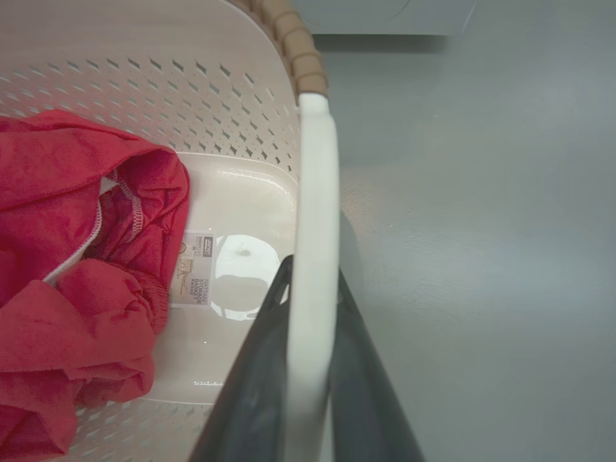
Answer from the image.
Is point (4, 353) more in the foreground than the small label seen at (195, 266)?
yes
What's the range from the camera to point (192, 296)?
21.4 cm
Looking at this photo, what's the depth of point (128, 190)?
20.1 cm
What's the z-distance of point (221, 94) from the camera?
17.8 cm
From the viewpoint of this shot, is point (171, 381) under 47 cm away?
yes
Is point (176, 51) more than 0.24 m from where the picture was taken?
no
